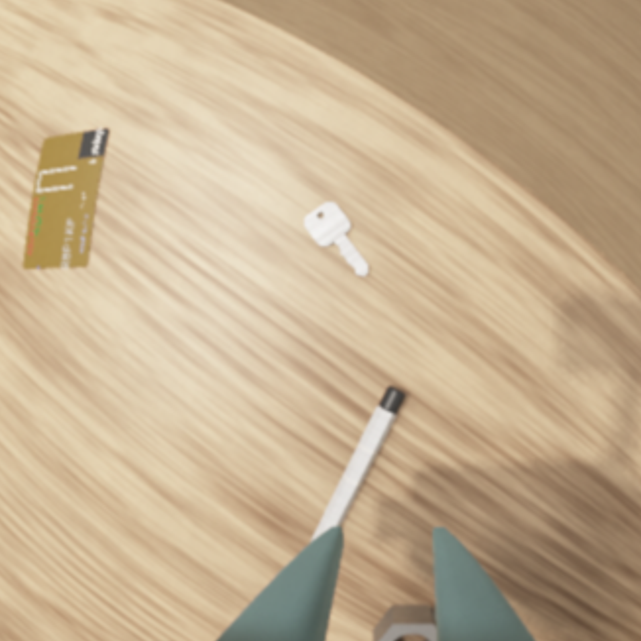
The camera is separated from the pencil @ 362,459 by 23.2 centimetres.
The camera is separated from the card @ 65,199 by 26.6 centimetres.
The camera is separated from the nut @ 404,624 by 21.7 centimetres.
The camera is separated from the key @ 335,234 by 24.3 centimetres.
